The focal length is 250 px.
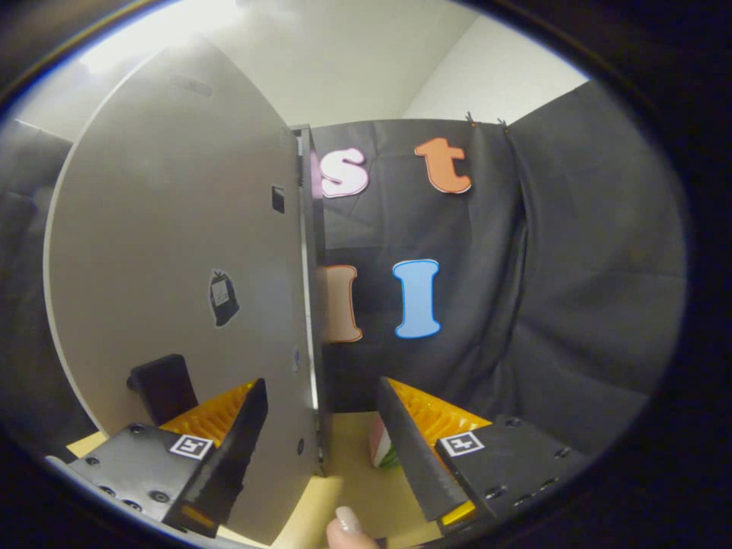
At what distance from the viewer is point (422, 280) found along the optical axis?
0.745 metres

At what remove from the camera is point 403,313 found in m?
0.758

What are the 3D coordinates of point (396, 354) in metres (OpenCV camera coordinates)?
(0.106, 0.296, 0.769)

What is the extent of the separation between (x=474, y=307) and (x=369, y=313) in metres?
0.333

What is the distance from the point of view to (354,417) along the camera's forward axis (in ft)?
2.434

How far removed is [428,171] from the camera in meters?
0.720

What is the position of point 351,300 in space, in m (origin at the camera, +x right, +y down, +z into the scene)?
(-0.045, 0.093, 0.767)

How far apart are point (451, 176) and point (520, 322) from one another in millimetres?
571

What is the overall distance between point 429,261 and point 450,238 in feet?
0.341

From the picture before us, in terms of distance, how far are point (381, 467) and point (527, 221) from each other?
91.3 cm

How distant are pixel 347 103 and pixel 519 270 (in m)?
1.726

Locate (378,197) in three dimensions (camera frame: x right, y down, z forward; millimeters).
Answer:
(45, -274, 749)

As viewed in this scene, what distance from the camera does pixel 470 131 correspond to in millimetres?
690

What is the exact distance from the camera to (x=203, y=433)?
0.064m

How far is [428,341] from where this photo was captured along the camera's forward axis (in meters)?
0.753

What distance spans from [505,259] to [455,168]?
1.176 ft

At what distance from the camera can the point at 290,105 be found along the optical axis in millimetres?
1370

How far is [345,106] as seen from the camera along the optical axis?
1.454 meters
